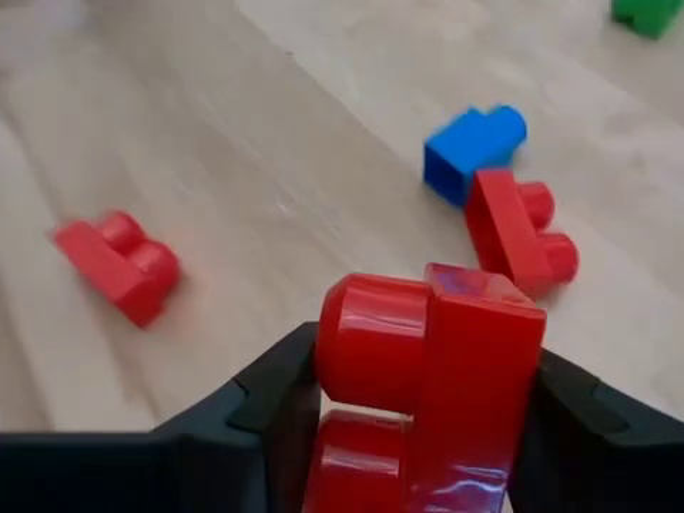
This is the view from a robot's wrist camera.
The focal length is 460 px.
Question: In standard pixel coordinates, does the red block at column 130, row 265 have a smaller x-coordinate than the blue block at column 475, row 144?
Answer: Yes.

Question: Would turning the camera to the right make the blue block at column 475, row 144 drift toward the edge of the frame?
Answer: No.

